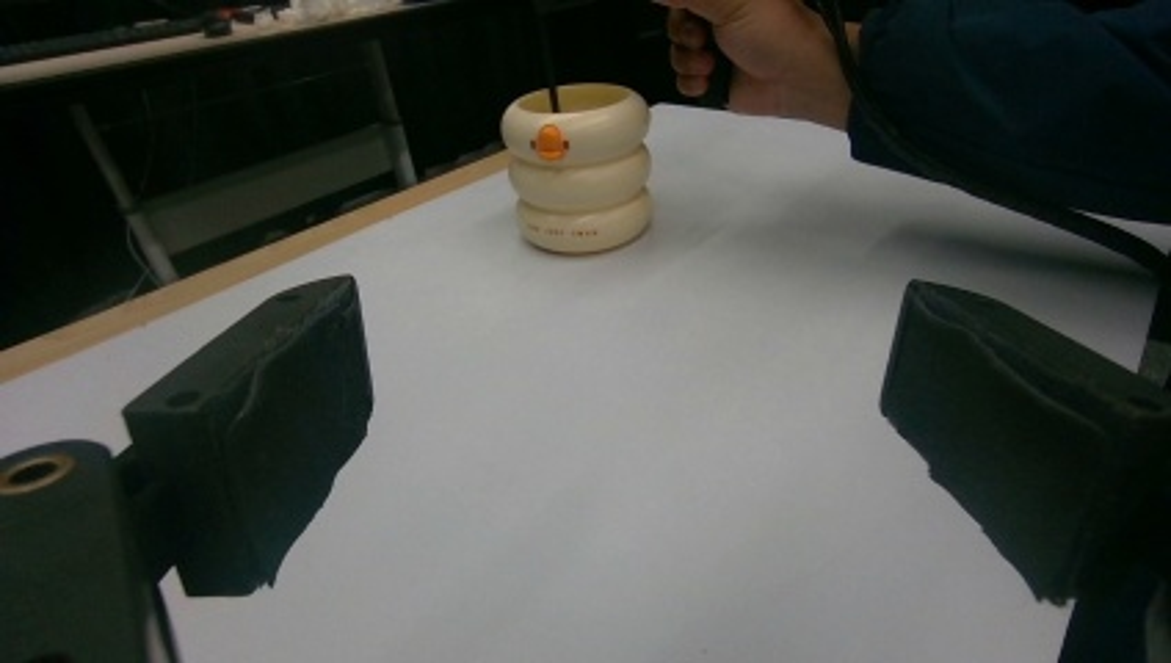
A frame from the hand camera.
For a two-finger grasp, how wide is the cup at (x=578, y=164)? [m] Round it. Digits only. 0.10
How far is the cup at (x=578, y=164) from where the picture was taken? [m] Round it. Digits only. 0.40
